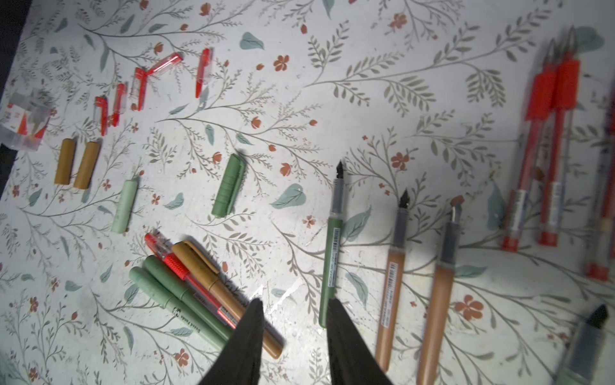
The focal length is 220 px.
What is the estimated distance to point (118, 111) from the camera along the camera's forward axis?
0.271 meters

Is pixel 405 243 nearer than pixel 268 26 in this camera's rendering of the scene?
Yes

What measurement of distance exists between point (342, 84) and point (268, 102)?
7.2 cm

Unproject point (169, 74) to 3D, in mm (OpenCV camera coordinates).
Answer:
(-153, -127, 257)

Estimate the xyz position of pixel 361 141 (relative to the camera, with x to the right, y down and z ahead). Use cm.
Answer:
(5.4, -3.7, 18.2)

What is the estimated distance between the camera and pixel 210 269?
208 millimetres

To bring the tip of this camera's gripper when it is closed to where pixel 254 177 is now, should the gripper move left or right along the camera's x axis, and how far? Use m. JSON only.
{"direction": "left", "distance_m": 0.042}

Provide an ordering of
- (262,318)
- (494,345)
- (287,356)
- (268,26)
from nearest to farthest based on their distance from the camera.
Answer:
(262,318) < (494,345) < (287,356) < (268,26)

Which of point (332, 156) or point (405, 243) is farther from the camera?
point (332, 156)

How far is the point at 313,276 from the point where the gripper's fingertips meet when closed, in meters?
0.089

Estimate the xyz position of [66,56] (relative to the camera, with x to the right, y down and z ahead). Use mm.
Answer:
(-348, -185, 323)

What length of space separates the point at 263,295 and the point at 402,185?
0.147m

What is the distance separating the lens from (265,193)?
0.666 ft

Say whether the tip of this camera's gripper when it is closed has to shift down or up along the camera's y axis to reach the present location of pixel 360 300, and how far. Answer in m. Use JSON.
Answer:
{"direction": "down", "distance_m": 0.031}

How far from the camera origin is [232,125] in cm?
22.3

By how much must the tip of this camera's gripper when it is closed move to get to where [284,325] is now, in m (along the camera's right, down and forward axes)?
(-0.012, 0.058, 0.089)

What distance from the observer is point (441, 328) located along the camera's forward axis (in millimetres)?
144

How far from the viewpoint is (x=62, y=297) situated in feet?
0.882

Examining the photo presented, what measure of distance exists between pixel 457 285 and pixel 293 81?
20.6 centimetres

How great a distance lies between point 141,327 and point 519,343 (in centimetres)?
32.5

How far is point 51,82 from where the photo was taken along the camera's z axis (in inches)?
12.90

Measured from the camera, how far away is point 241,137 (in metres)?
0.218

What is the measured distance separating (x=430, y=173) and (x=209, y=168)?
7.99 inches

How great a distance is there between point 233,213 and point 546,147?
24.4 cm

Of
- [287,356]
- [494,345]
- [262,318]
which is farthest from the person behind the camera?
[287,356]

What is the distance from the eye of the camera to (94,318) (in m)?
0.249

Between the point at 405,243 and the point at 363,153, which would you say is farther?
the point at 363,153
